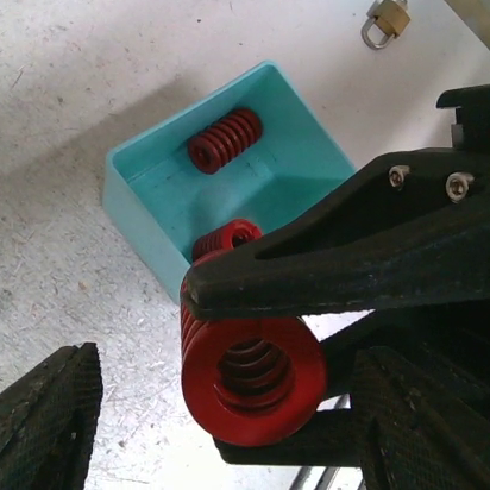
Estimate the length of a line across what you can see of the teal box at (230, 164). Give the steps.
Physical span ≈ 15.2 cm
Edges: (126, 237), (309, 110)
Span in the image = √((309 - 126)² + (237 - 110)²) = 223 px
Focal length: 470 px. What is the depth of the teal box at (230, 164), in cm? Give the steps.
Depth = focal length · physical span / span in the image = 470 · 15.2 / 223 = 32.0 cm
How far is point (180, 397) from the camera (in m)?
0.297
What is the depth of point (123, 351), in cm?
29.1
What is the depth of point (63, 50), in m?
0.335
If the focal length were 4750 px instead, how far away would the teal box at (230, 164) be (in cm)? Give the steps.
Depth = focal length · physical span / span in the image = 4750 · 15.2 / 223 = 323.8 cm
